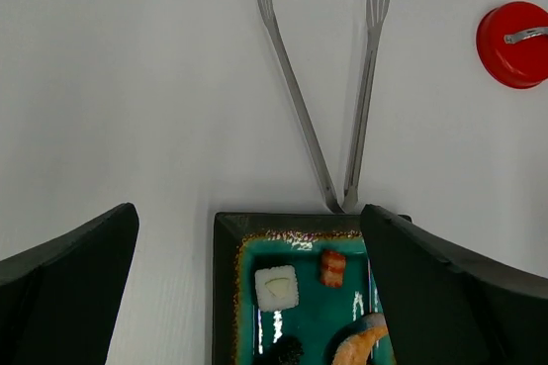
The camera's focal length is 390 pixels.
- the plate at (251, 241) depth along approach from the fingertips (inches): 4
